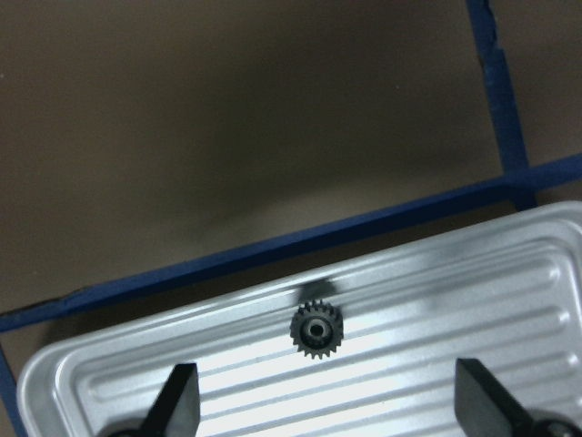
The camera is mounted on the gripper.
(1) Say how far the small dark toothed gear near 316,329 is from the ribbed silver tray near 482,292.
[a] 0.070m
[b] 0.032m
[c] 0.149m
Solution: a
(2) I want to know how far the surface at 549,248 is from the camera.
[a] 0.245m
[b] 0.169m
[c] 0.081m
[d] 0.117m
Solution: b
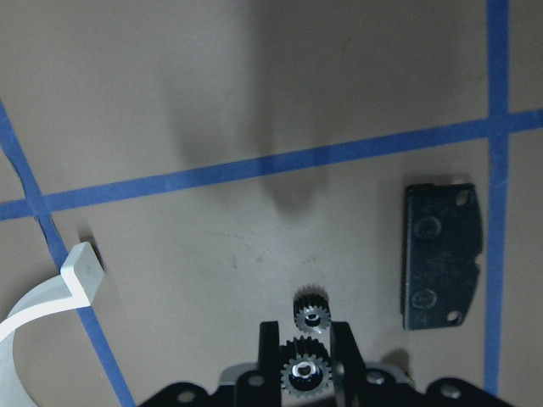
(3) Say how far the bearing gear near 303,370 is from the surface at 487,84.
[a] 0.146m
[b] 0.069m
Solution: a
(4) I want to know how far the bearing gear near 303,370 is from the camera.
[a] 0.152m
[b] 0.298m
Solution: a
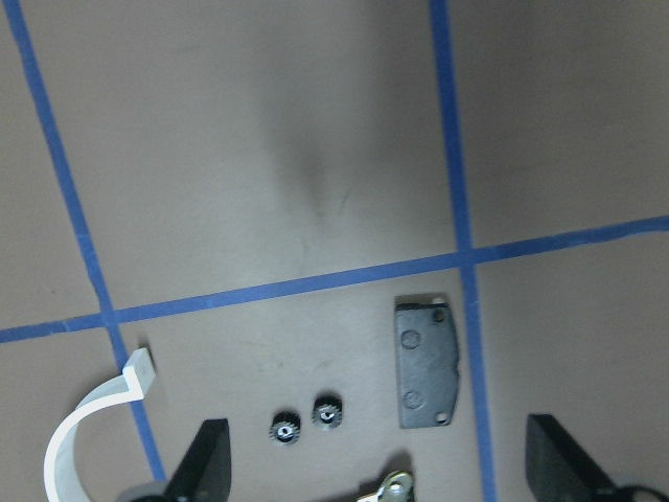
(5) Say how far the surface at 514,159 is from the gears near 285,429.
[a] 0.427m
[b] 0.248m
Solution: b
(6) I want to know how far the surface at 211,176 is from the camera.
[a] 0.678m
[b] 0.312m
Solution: b
